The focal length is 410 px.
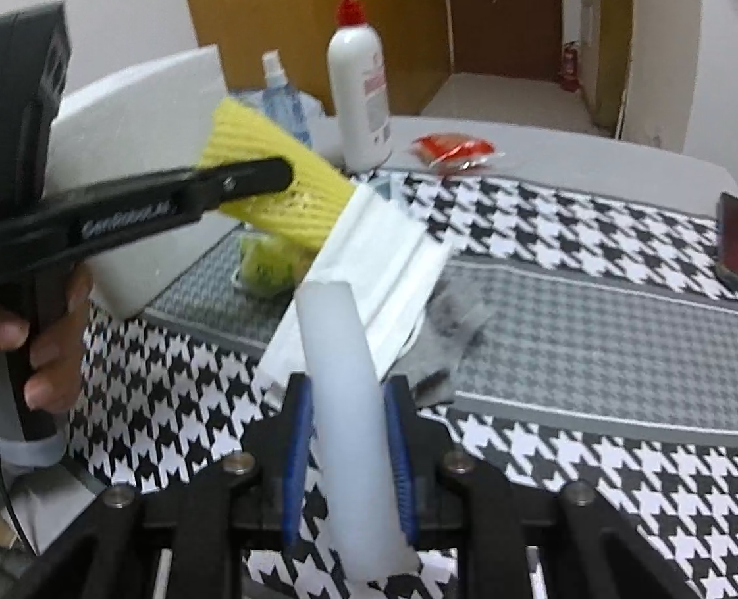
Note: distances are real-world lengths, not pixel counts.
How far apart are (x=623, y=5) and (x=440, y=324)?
272.1cm

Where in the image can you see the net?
(274, 144)

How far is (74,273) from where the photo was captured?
147mm

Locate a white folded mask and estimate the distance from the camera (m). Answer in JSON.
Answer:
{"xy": [386, 263], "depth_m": 0.220}

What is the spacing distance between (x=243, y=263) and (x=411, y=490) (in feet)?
0.712

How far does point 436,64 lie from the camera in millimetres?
2819

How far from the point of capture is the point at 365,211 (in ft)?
0.705

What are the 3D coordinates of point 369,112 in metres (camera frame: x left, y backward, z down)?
(-0.002, -0.354, -0.177)

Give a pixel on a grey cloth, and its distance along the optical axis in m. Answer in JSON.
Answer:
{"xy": [452, 342], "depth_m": 0.231}

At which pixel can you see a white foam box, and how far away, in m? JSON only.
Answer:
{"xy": [140, 118], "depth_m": 0.224}

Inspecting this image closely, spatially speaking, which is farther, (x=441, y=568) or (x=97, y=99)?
(x=97, y=99)

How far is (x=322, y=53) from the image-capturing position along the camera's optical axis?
4.161 ft

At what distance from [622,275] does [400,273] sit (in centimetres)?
17.1

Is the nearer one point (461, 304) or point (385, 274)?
point (385, 274)

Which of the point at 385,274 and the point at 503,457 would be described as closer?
the point at 503,457

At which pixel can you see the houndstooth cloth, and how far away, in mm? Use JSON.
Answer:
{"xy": [643, 467], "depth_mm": 156}

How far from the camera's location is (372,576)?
0.098 meters

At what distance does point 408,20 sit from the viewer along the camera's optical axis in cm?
204.4

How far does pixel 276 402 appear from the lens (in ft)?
0.704

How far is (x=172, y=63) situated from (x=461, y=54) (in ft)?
12.413

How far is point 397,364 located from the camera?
0.220 metres

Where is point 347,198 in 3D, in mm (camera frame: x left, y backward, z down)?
(12, -227, -58)
